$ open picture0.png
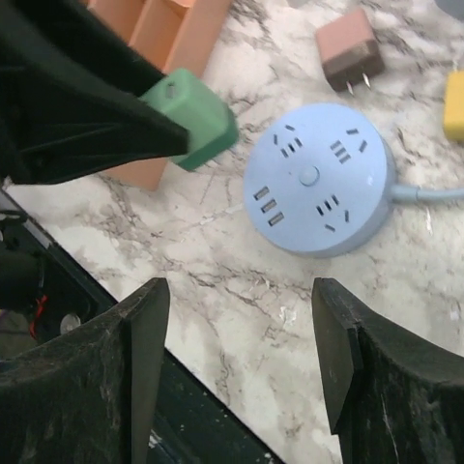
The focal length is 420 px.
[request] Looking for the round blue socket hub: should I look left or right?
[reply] right
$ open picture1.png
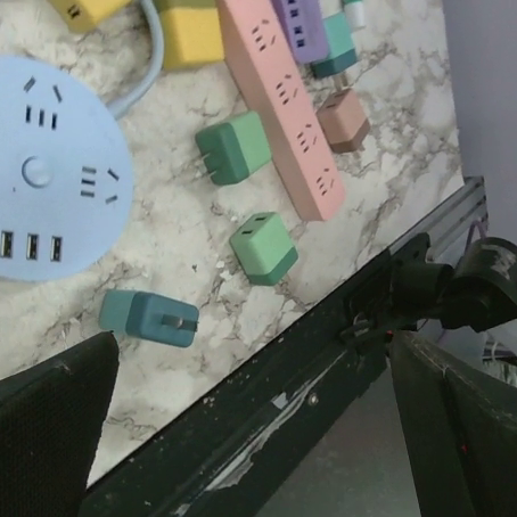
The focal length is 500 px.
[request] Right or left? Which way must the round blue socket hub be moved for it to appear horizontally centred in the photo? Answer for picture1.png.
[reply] right
